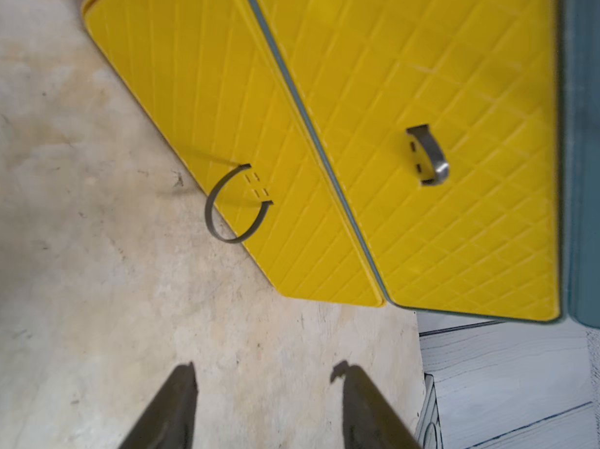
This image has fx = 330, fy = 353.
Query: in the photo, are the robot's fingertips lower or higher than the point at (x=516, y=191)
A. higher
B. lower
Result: B
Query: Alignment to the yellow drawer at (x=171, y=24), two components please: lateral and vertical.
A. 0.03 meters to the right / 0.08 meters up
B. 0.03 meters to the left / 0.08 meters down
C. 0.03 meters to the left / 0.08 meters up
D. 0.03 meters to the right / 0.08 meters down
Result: C
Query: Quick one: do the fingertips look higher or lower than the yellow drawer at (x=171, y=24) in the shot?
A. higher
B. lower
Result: B
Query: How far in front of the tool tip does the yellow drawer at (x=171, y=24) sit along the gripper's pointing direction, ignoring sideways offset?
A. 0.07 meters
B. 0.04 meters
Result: A
